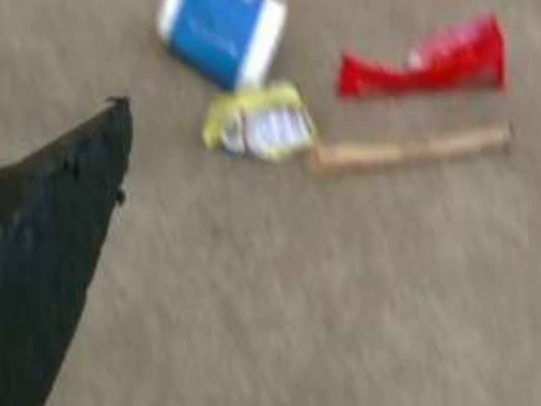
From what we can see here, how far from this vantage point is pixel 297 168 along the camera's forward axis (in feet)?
2.203

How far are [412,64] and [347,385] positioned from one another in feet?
1.117

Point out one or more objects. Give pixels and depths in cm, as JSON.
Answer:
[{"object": "blue-white cup", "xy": [219, 26], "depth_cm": 65.8}]

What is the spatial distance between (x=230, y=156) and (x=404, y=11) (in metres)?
0.369

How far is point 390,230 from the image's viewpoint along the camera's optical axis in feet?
2.147

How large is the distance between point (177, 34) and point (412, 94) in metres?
0.299

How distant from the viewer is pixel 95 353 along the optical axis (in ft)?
1.703

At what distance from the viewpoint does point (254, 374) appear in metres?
0.538

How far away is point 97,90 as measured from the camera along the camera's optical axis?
66.7 centimetres

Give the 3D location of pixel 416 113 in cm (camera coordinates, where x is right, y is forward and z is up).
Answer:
(18.2, 76.4, 8.3)

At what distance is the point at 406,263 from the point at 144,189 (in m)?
0.263

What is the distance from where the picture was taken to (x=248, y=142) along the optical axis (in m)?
0.650

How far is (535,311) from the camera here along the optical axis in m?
0.640

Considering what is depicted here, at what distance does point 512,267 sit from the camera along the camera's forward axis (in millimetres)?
667

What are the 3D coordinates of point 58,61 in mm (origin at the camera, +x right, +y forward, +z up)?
(-219, 678, 112)
